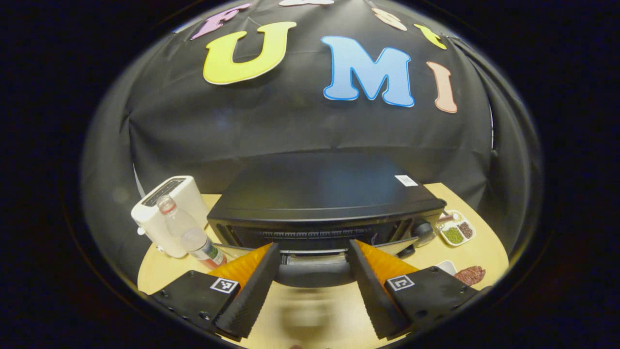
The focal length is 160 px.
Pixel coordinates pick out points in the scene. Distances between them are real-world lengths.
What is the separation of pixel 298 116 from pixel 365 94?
0.24 meters

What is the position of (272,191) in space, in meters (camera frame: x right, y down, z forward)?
(-0.057, 0.023, 0.225)

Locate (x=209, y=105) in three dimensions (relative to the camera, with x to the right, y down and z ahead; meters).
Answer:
(-0.336, -0.273, 0.381)

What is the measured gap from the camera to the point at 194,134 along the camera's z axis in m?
0.42

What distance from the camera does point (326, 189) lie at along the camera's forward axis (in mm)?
227

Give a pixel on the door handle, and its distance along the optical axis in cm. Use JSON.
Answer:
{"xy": [314, 273], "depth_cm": 13.2}

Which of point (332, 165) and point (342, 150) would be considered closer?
point (332, 165)

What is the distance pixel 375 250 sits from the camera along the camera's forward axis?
11.6 centimetres

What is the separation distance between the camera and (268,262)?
4.23 inches

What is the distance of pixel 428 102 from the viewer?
0.41 metres

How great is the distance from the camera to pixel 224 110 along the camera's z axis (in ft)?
1.32

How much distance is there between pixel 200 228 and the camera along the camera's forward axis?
7.88 inches

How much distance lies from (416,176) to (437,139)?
0.22m

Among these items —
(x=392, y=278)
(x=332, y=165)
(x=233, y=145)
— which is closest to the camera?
(x=392, y=278)

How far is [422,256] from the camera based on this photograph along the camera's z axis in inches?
9.97

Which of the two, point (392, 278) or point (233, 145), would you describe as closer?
point (392, 278)

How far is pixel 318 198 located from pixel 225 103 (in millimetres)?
454

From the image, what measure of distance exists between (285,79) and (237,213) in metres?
0.44
